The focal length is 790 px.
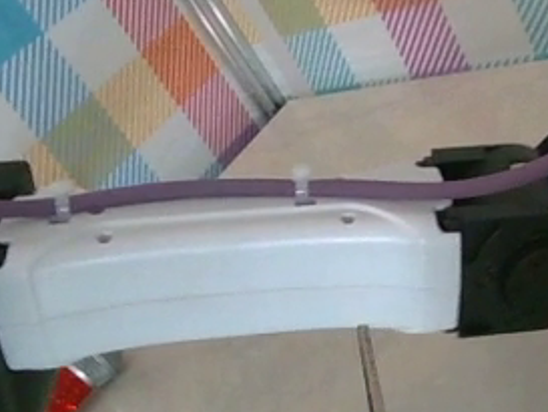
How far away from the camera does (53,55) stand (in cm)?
94.7

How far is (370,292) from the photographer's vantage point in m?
0.309

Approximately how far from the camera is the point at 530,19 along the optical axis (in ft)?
2.597

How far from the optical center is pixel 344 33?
0.970 meters

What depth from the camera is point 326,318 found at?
316 mm

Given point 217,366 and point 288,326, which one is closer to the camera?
point 288,326

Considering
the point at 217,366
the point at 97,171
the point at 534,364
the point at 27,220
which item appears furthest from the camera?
the point at 97,171

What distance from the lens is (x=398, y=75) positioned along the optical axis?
0.962 metres

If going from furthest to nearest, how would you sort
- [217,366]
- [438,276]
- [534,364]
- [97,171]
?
[97,171]
[217,366]
[534,364]
[438,276]

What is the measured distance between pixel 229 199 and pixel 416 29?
63.0 centimetres

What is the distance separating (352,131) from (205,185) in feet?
1.929

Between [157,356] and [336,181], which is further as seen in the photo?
[157,356]

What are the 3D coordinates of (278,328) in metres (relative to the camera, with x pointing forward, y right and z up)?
(0.318, 0.002, -0.048)

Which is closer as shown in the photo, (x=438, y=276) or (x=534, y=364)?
(x=438, y=276)

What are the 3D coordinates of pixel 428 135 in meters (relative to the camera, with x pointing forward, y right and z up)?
(0.792, 0.158, 0.072)

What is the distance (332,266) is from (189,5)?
2.699 ft

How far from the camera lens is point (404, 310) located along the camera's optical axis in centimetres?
31.1

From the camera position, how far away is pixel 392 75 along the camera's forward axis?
3.179 ft

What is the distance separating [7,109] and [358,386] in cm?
54.7

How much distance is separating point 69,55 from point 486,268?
761 millimetres

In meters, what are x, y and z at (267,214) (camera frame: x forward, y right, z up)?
(0.314, -0.001, -0.003)

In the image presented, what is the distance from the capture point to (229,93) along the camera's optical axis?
111.1 cm

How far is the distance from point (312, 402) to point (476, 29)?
0.470m
